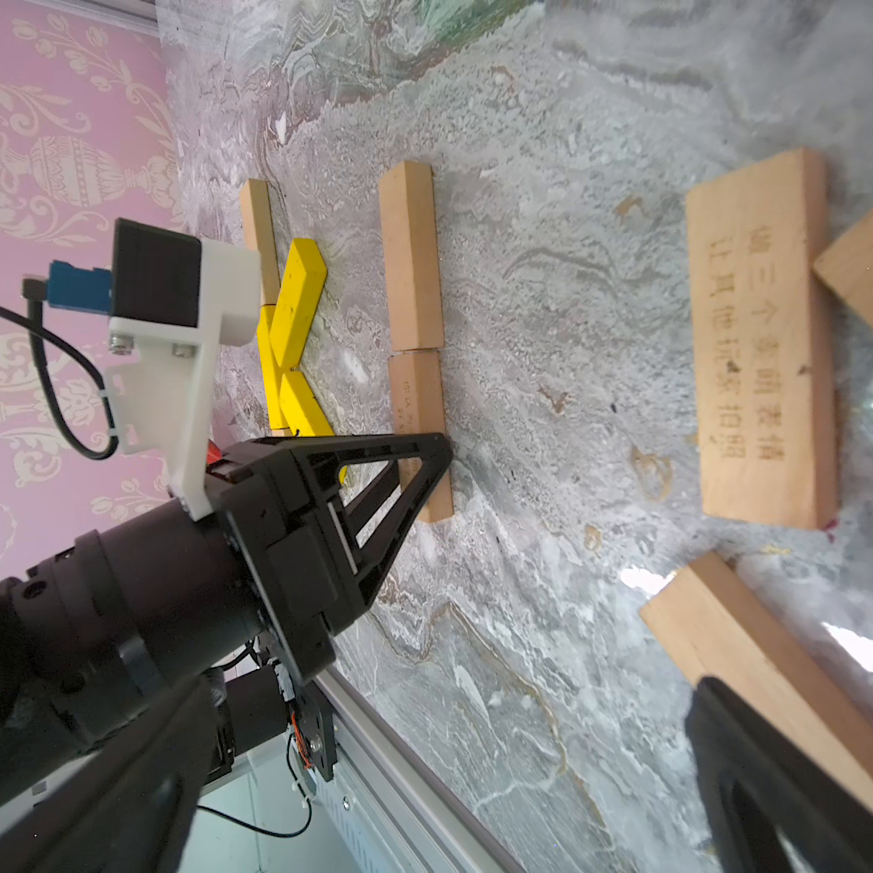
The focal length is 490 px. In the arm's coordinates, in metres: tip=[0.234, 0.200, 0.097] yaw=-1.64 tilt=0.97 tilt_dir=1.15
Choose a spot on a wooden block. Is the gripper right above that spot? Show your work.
Wooden block: at (757, 216)
Going straight down, the gripper lands at: (659, 593)
Gap right in the image: about 0.018 m
Gap up in the image: about 0.090 m
Image right, in the arm's axes = (cos(yaw), sin(yaw)) = (cos(-1.64), sin(-1.64)) = (-0.069, -0.998)
Image up, in the arm's axes = (-sin(yaw), cos(yaw)) = (0.998, -0.069)
Move = gap right * image right + gap up * image up = 0.018 * (-0.069, -0.998) + 0.090 * (0.998, -0.069) = (0.089, -0.024) m
New position = tip + move = (0.234, 0.200) + (0.089, -0.024) = (0.323, 0.176) m
Length of the move = sqrt(0.089^2 + (-0.024)^2) = 0.092 m
Lined up (within 0.02 m)? 0.092 >= 0.02, so no
